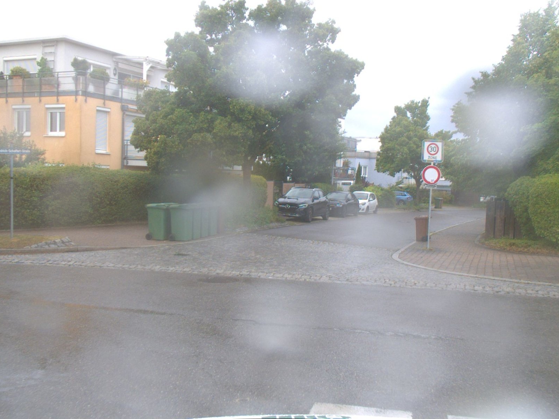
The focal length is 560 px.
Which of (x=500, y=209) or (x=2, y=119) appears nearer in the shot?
(x=500, y=209)

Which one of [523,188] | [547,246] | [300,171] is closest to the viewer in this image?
[547,246]

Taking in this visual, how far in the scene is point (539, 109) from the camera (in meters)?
23.3

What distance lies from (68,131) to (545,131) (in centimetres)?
2108

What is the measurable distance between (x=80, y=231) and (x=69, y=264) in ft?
24.0

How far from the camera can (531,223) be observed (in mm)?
19514

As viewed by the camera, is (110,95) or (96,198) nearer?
(96,198)

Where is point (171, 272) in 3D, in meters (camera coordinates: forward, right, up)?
(11.12, -2.14, -1.19)

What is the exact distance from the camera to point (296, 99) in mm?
21243

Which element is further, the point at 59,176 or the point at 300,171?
the point at 300,171

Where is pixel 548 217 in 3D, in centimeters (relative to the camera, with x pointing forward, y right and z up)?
(1749, 833, -22)

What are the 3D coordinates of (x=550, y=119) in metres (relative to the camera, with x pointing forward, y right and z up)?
(18.55, 8.90, 2.83)

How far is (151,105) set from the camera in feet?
69.8

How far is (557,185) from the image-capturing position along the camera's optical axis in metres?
17.3

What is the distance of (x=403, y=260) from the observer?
15.1m

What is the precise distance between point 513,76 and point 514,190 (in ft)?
20.9

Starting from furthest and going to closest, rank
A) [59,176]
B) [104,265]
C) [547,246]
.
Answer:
[59,176], [547,246], [104,265]

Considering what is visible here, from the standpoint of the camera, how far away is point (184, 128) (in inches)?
744

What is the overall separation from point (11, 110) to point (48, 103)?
2.65 m

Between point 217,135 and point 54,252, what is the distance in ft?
23.1

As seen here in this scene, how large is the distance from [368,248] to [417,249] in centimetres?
164

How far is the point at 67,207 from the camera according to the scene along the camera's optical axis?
68.0 feet

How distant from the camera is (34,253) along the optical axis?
46.2ft
